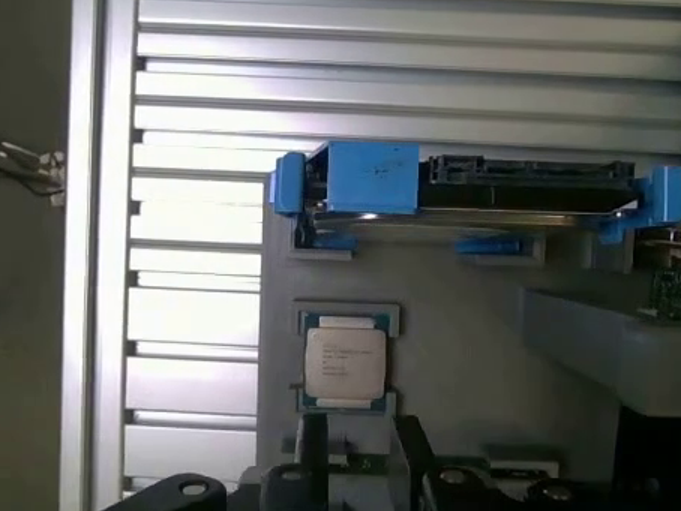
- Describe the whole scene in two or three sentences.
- A grey plate with several grey holders sits on a surface of ridged silver metal profiles. A processor chip rests in one holder, and a black part with bright blue pieces is held above it in the view. Black gripper fingers reach in from the bottom edge, and part of a green circuit board is visible at the right.
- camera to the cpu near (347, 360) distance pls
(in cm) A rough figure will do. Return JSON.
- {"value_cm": 31}
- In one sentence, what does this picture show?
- A robot gripper's black fingers are near a computer processor sitting in a grey holder, with blue and black hardware mounted nearby on a grey plate.
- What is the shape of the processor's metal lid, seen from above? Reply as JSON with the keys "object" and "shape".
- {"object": "processor's metal lid", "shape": "roughly square with rounded corners"}
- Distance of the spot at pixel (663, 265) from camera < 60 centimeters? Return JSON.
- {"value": true}
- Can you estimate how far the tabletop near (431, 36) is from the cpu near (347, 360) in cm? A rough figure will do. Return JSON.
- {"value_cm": 18}
